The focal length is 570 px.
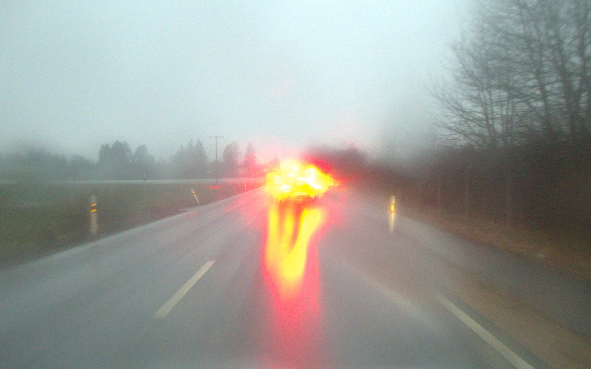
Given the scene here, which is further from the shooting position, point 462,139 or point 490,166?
point 462,139

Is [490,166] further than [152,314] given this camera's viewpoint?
Yes

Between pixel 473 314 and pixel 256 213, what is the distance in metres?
16.4

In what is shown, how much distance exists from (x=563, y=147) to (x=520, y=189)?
123 inches

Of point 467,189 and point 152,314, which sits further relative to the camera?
point 467,189

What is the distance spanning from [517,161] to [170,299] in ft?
65.9

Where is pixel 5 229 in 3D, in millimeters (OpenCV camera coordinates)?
(-14628, 2184, 28980)

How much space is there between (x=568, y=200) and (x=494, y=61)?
17.7ft

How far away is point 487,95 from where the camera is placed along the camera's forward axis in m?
19.9

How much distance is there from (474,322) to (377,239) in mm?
7788

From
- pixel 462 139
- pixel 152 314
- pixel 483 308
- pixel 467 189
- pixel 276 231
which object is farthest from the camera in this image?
pixel 462 139

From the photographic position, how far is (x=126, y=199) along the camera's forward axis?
94.7 feet

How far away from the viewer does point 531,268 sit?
1127 cm

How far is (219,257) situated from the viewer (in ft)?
34.3

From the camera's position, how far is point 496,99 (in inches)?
822

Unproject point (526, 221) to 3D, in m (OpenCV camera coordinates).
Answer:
(8.11, 1.23, 19.66)

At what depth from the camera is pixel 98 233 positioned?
16.6m

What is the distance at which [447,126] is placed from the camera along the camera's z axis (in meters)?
31.0

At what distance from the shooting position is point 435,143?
3180 cm

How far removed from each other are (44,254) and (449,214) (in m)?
19.6

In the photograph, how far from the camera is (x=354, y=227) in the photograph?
713 inches

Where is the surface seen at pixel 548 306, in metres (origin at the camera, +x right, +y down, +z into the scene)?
(3.32, 1.52, 7.37)

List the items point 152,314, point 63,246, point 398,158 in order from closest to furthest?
point 152,314 < point 63,246 < point 398,158
